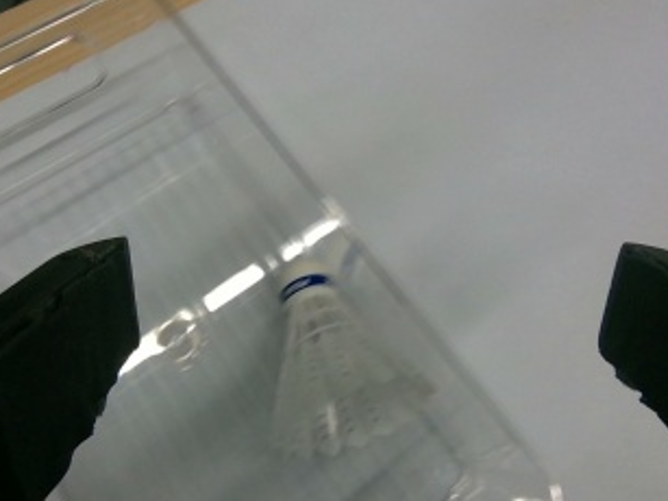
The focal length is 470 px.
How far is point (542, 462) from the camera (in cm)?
20.2
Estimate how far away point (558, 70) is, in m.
0.279
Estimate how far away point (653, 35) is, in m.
0.289
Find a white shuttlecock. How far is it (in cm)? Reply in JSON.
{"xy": [351, 393], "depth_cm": 21.3}
